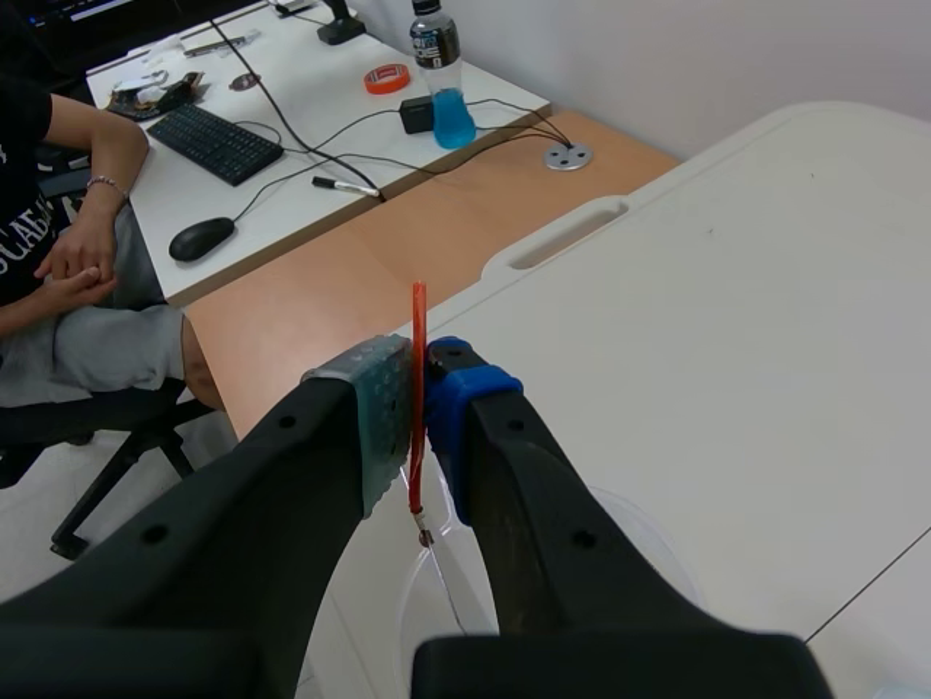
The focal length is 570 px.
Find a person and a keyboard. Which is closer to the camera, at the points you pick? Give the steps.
Person: at (73, 278), depth ≈ 93.8 cm
Keyboard: at (220, 141), depth ≈ 106.5 cm
Comparison: 93.8 < 106.5
Closer: person
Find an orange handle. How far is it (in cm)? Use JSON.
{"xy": [418, 382], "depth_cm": 12.6}
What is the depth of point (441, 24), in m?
0.80
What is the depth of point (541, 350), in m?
0.35
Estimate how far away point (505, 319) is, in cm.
37.2
